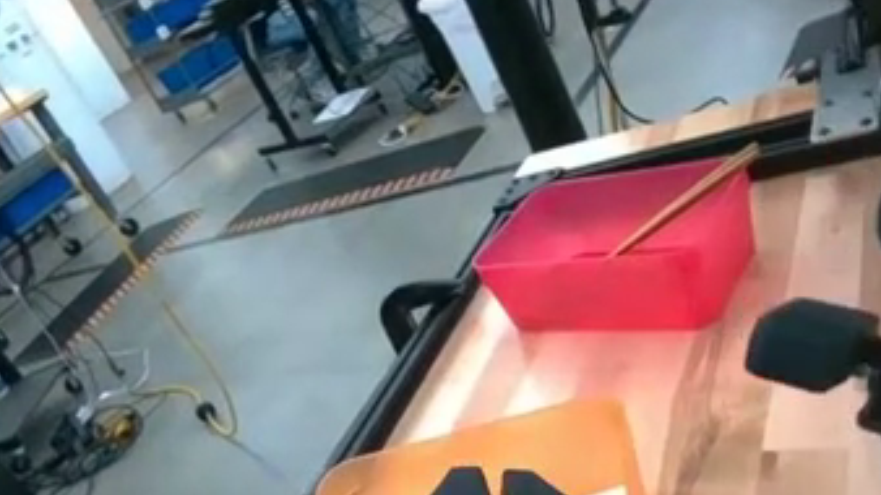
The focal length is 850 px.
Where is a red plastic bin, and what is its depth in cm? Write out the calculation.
Position in the image: (569, 287)
Endpoints: (480, 257), (751, 242)
Apparent size = sqrt((751 - 480)**2 + (257 - 242)**2) = 271 px
True size ~ 20.1 cm
Distance from the camera = focal length * true size / apparent size = 850 * 20.1 / 271 = 63.0 cm
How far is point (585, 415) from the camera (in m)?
0.459
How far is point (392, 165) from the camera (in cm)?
407.4
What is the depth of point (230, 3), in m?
4.350
